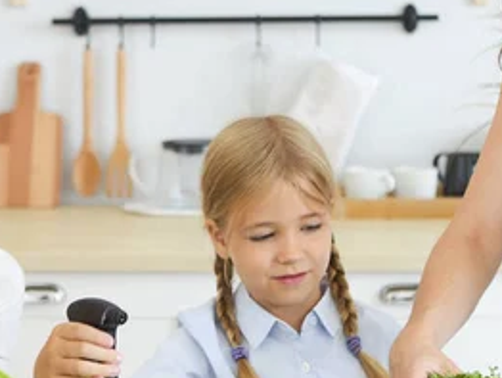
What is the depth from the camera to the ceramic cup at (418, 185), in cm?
297.9
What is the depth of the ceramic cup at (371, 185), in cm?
297.1
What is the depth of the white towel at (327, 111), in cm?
310.4
